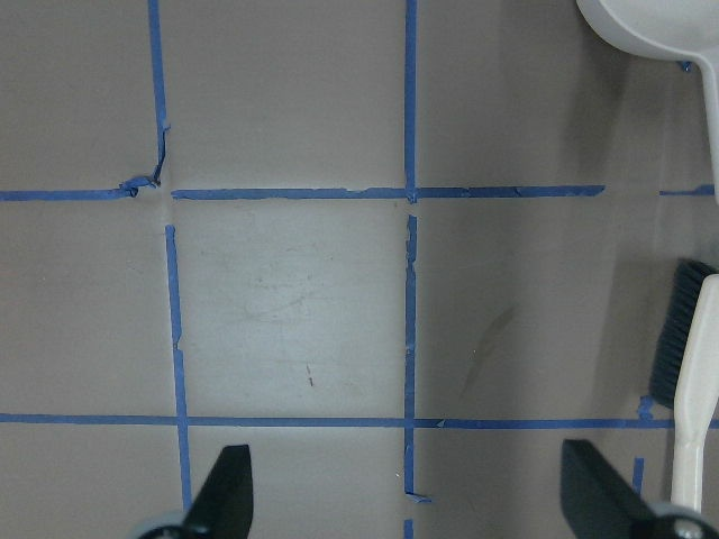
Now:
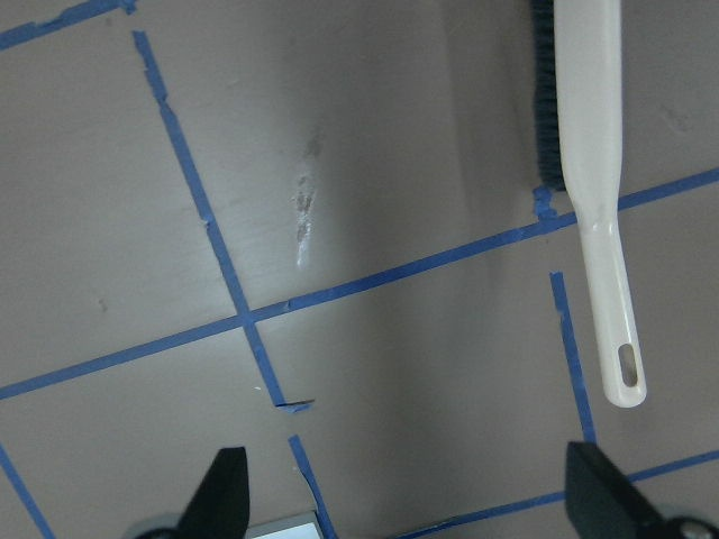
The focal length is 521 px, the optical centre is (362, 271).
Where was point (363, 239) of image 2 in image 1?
[513, 394]
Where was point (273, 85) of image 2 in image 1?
[490, 277]
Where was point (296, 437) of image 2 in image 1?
[410, 521]
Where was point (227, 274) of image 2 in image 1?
[409, 388]
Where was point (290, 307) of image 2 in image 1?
[443, 424]
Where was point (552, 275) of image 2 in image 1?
[636, 459]
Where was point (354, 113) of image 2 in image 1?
[537, 311]
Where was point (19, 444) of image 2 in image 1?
[202, 463]
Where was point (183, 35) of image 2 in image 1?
[444, 229]
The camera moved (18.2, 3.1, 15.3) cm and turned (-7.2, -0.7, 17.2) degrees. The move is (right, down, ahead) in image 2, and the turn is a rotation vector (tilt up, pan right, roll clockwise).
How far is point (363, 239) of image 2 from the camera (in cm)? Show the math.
Same point in image 1: (513, 394)
Lens distortion: small
Without the rotation = (513, 394) rotated by (7.2, 0.7, -17.2) degrees = (537, 278)
Shift in x = 537 - 363 = 174 px
Pixels from centre = 537 - 362 = 175 px
Depth = (focal length * move right - pixels from centre * move ahead) / shift = (521 * 18.2 - 175 * 15.3) / 174 = (9482.2 - 2677.5) / 174 = 6804.7 / 174 = 39.1 cm
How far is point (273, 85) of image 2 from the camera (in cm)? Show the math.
Same point in image 1: (490, 277)
Lens distortion: small
Without the rotation = (490, 277) rotated by (7.2, 0.7, -17.2) degrees = (484, 172)
Shift in x = 484 - 273 = 211 px
Pixels from centre = 484 - 362 = 122 px
Depth = (focal length * move right - pixels from centre * move ahead) / shift = (521 * 18.2 - 122 * 15.3) / 211 = (9482.2 - 1866.6) / 211 = 7615.6 / 211 = 36.1 cm
